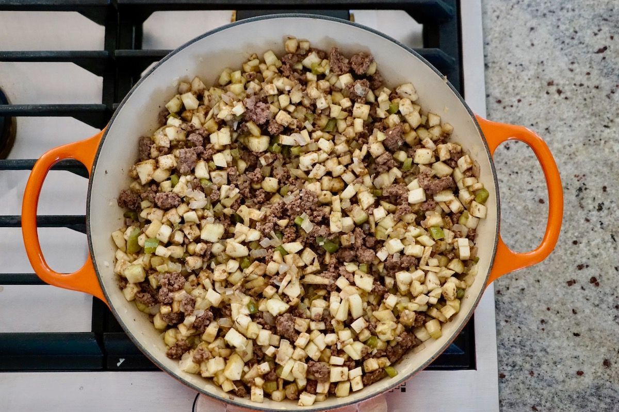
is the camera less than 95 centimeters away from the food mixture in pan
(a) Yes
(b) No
(a)
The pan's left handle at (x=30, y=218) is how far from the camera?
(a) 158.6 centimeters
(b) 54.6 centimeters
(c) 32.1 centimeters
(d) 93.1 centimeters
(b)
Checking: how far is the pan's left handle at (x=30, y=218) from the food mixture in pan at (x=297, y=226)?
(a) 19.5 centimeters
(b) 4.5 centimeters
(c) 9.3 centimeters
(a)
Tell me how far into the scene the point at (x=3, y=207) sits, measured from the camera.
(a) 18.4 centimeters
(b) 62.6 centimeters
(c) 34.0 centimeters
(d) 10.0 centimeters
(b)
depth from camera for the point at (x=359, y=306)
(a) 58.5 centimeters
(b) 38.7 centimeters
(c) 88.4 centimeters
(a)
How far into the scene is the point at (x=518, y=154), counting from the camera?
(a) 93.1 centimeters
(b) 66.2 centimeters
(b)
